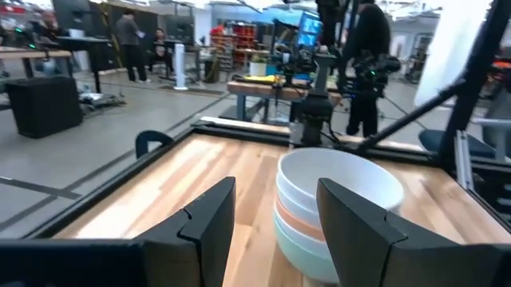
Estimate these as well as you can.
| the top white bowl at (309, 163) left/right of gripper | Right |
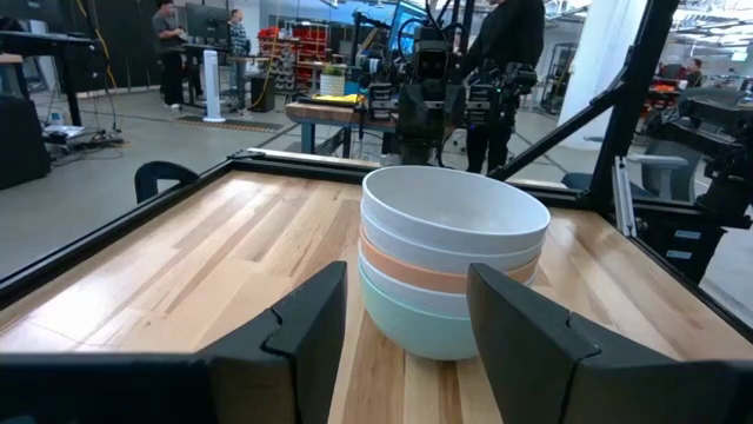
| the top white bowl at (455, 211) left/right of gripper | Right |
